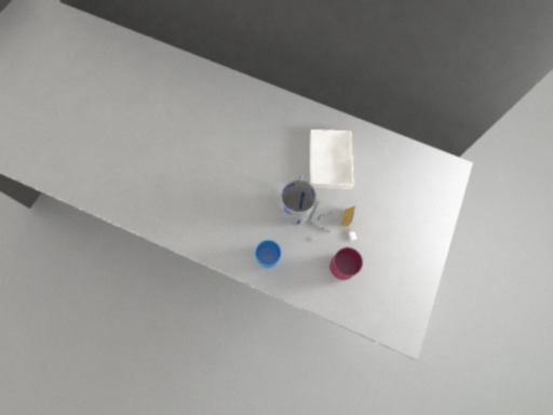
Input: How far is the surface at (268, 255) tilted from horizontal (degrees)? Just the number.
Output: 0
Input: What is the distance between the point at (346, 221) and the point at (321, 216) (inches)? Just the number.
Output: 3.0
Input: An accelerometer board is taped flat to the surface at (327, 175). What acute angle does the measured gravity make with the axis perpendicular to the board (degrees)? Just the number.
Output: 0
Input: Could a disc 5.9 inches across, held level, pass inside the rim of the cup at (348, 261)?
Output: No
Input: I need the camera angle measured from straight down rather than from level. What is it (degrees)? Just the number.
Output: 20
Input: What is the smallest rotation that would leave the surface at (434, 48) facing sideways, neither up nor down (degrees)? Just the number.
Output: 0
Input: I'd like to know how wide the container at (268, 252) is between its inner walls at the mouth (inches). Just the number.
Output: 2.8
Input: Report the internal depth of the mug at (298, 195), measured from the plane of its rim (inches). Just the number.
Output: 4.9
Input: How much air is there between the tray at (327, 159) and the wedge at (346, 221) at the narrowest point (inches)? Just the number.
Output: 2.7
